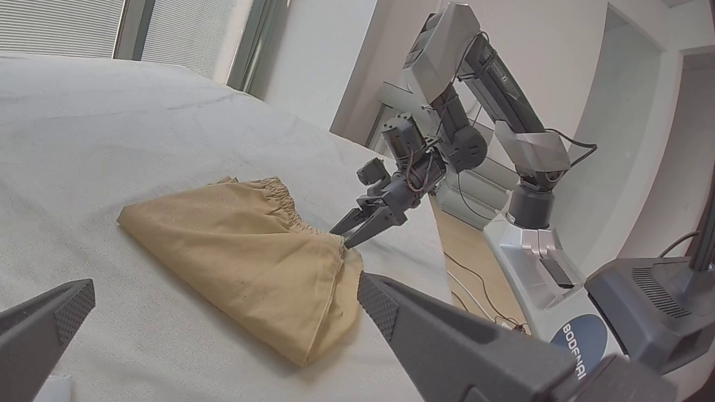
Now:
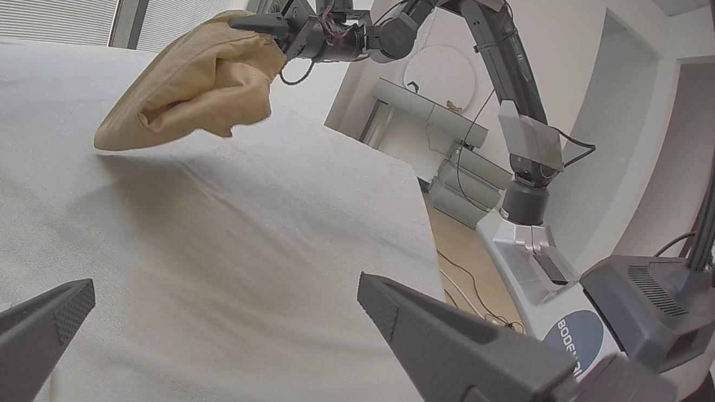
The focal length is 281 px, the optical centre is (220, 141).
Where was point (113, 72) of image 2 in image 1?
[120, 85]
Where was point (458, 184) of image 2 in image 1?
[464, 187]
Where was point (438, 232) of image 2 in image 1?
[446, 236]
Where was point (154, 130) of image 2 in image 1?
moved
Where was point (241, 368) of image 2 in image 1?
[253, 379]
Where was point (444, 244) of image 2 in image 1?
[452, 246]
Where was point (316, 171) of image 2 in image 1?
[322, 180]
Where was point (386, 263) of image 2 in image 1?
[394, 269]
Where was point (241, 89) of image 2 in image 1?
moved
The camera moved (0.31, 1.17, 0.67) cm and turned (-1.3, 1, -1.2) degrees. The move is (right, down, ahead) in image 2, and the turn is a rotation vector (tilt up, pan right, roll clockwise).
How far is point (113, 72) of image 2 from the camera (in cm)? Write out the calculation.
Same point in image 1: (120, 85)
Lens distortion: small
With the camera's turn undone = (120, 85) rotated by (1.3, -1, 1.2) degrees = (115, 76)
Disparity in y = 76 - 72 = 4 px, too small to triangulate
Estimated depth: about 86.0 cm
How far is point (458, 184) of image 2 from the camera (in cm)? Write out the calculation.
Same point in image 1: (464, 187)
Lens distortion: too large to triangulate
Estimated depth: about 185.3 cm
